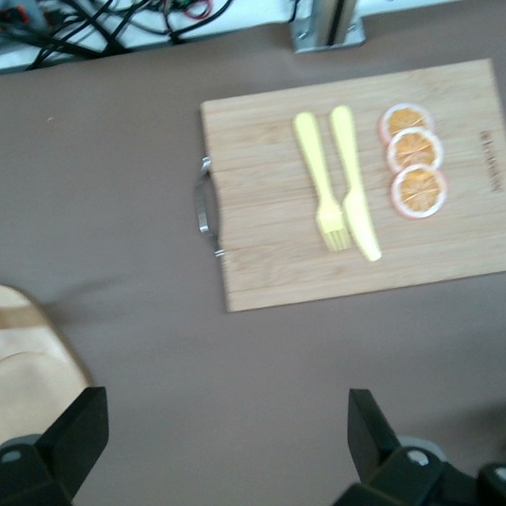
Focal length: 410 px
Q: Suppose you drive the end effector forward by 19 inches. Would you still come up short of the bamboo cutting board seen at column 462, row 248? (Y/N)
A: N
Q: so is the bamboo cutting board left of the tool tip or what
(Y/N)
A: N
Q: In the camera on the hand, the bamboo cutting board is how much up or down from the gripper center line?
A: up 1.9 inches
